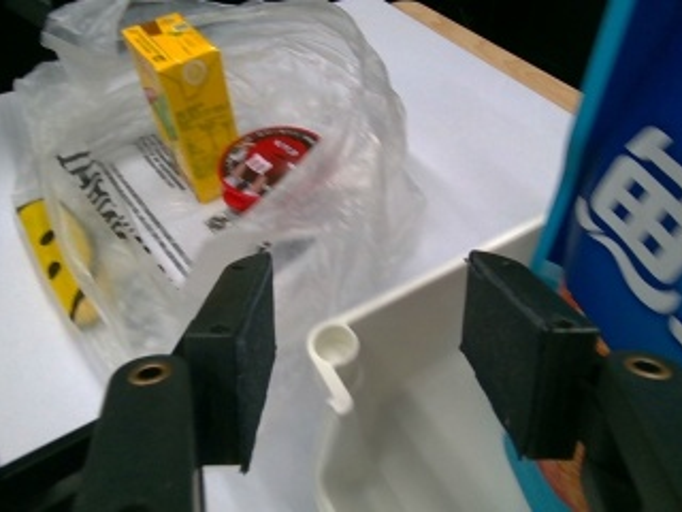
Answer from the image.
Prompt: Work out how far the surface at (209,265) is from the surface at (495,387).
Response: They're about 10.7 cm apart.

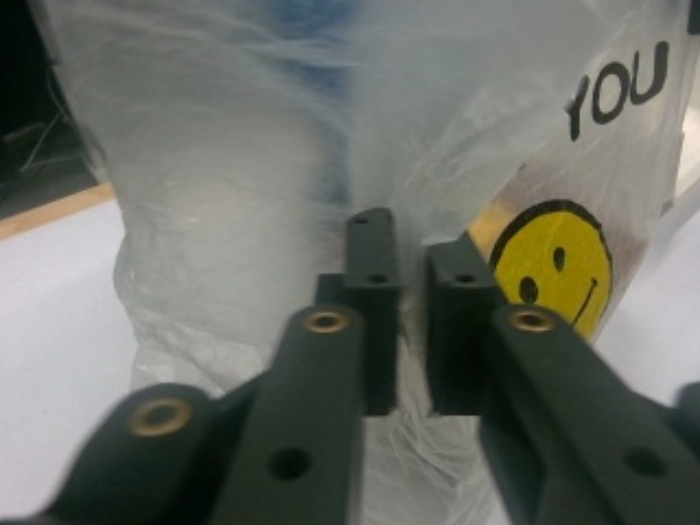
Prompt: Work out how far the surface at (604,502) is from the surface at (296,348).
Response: They're about 4.3 cm apart.

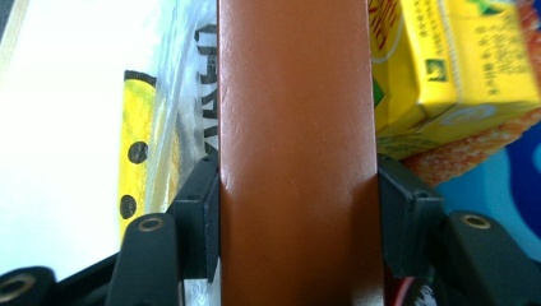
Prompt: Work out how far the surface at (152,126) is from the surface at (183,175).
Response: They're about 2.9 cm apart.

